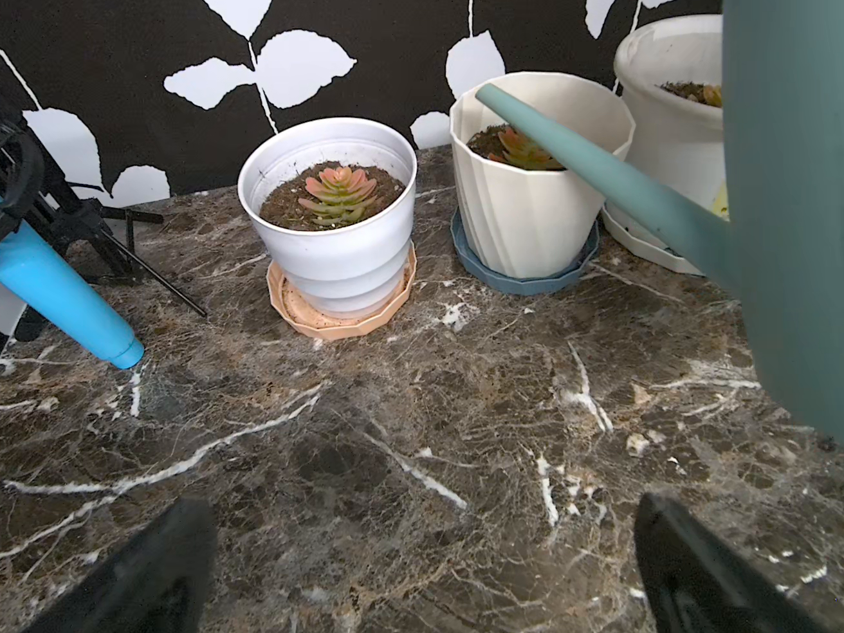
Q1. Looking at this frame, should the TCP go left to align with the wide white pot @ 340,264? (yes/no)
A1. yes

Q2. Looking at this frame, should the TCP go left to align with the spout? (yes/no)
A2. no

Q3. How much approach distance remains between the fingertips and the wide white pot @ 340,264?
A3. 0.208 metres

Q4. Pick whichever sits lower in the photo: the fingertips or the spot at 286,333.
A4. the fingertips

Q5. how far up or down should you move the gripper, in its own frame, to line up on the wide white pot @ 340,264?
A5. 0.044 metres down

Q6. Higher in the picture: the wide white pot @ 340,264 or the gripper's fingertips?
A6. the wide white pot @ 340,264

